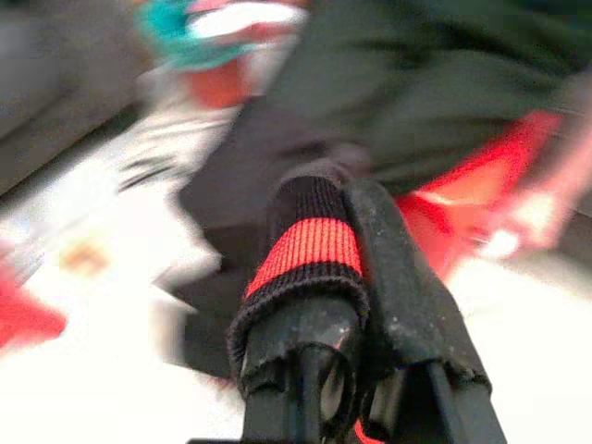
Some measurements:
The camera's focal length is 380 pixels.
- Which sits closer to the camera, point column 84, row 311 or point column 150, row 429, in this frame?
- Point column 150, row 429.
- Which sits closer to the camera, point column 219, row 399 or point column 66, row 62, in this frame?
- Point column 219, row 399.
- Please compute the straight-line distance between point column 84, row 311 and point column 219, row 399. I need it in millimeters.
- 389 mm.
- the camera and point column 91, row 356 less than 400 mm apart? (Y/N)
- N.
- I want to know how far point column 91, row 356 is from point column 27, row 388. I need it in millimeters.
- 138 mm.
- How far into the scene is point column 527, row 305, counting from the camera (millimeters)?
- 807 mm.
